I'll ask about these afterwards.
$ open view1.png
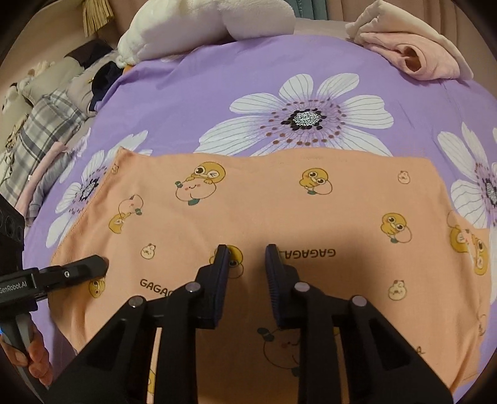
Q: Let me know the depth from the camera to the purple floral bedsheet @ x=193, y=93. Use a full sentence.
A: Looking through the camera, the purple floral bedsheet @ x=193, y=93 is about 30.0 centimetres away.
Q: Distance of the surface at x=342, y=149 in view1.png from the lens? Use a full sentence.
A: The estimated depth of the surface at x=342, y=149 in view1.png from the camera is 16.6 centimetres.
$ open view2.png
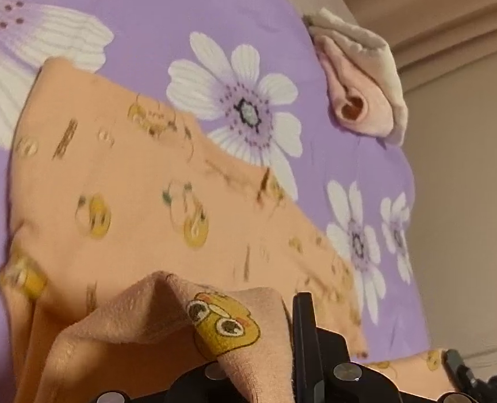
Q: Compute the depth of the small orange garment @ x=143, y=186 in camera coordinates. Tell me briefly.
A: The depth of the small orange garment @ x=143, y=186 is 21.7 centimetres.
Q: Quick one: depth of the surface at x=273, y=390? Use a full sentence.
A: The range from the camera to the surface at x=273, y=390 is 7.0 centimetres.
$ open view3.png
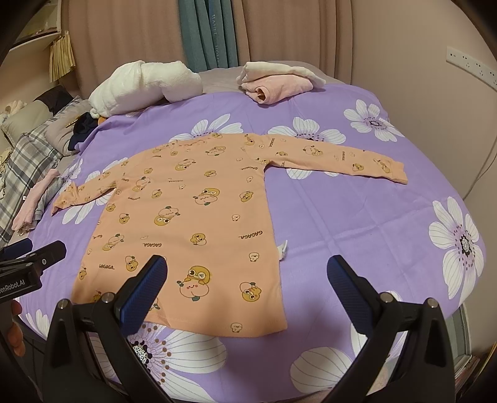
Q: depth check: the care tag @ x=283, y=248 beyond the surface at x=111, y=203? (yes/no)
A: no
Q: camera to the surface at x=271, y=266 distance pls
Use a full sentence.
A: The range from the camera to the surface at x=271, y=266 is 23.2 centimetres.
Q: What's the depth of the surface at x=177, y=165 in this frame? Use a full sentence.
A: In this image, the depth of the surface at x=177, y=165 is roughly 41.9 centimetres.
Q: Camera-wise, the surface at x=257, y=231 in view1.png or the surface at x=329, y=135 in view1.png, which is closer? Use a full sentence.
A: Comparing the surface at x=257, y=231 in view1.png with the surface at x=329, y=135 in view1.png, the nearer to the camera is the surface at x=257, y=231 in view1.png.
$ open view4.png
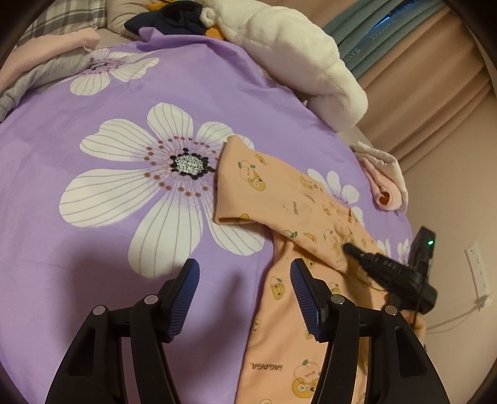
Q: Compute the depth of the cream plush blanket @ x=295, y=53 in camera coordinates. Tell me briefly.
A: The cream plush blanket @ x=295, y=53 sits 29.9 centimetres from the camera.
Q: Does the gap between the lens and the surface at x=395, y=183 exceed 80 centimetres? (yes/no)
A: no
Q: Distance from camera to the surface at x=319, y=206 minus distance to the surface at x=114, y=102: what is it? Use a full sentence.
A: Along the optical axis, the surface at x=319, y=206 is offset behind the surface at x=114, y=102 by 14.7 centimetres.
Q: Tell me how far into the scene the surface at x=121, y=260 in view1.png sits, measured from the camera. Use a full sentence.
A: The distance between the lens and the surface at x=121, y=260 in view1.png is 12.3 centimetres.
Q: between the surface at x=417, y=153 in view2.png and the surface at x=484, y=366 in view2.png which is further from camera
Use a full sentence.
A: From the camera's viewpoint, the farther of the surface at x=417, y=153 in view2.png and the surface at x=484, y=366 in view2.png is the surface at x=417, y=153 in view2.png.
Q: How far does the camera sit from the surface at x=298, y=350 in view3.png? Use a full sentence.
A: The camera sees the surface at x=298, y=350 in view3.png at a depth of 16.1 centimetres.
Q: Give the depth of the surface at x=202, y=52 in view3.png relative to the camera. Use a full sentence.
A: Measured from the camera, the surface at x=202, y=52 in view3.png is 100.2 centimetres away.
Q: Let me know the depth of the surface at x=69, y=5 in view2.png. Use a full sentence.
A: Seen from the camera, the surface at x=69, y=5 in view2.png lies at a depth of 22.7 centimetres.
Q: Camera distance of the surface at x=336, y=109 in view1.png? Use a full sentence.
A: The depth at the surface at x=336, y=109 in view1.png is 20.2 centimetres.
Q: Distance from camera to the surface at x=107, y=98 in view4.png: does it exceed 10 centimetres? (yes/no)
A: yes
